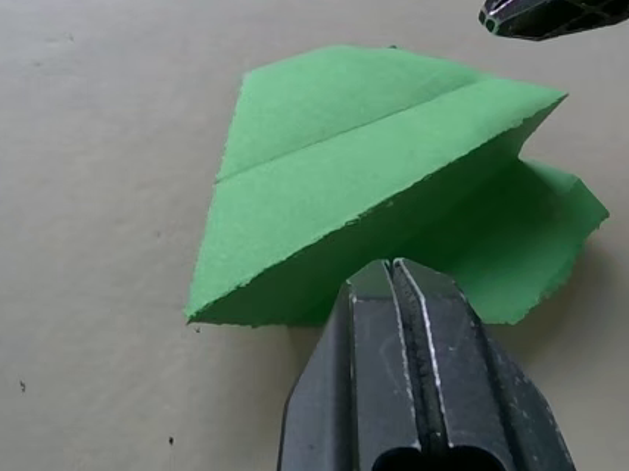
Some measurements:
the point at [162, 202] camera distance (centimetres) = 15.7
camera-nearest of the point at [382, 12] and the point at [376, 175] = point at [376, 175]
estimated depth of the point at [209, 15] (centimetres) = 20.6
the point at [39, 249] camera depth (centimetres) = 14.0
